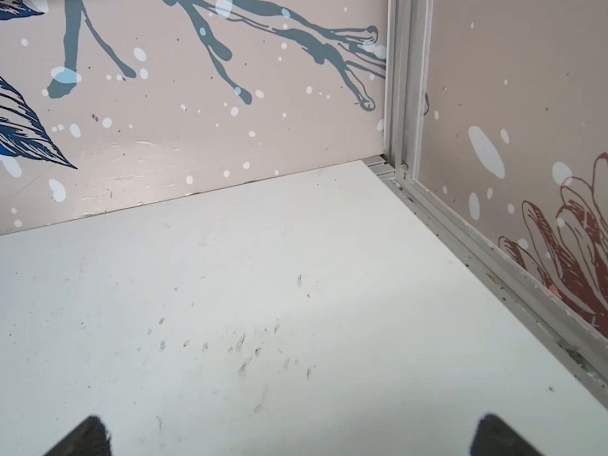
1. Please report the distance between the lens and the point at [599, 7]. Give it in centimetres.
28.7 centimetres.
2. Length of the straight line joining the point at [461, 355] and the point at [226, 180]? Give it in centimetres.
37.8 centimetres.
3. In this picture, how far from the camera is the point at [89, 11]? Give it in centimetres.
41.0 centimetres.
